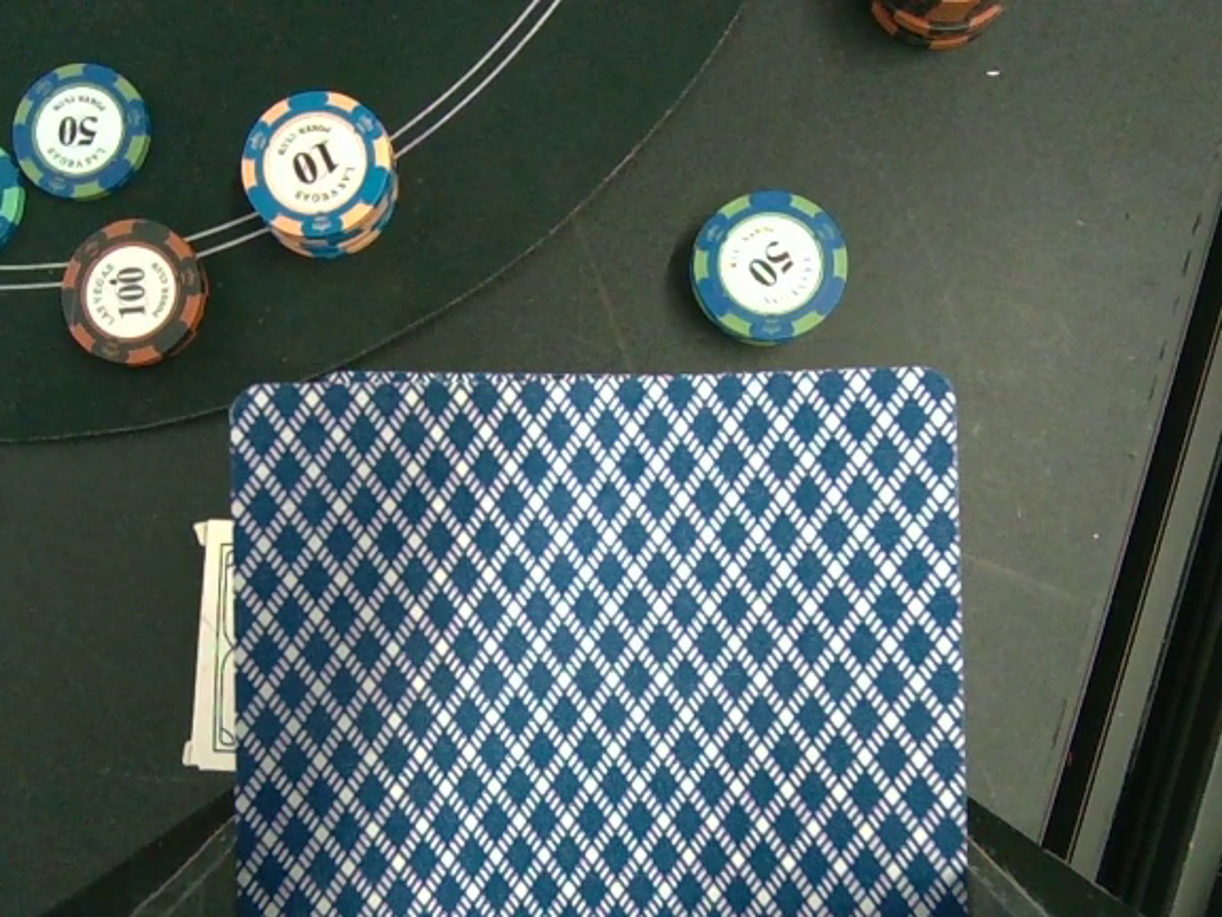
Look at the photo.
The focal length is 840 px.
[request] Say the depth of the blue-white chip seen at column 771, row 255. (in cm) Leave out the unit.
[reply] 21.8
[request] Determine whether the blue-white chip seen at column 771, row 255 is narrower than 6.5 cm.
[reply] Yep
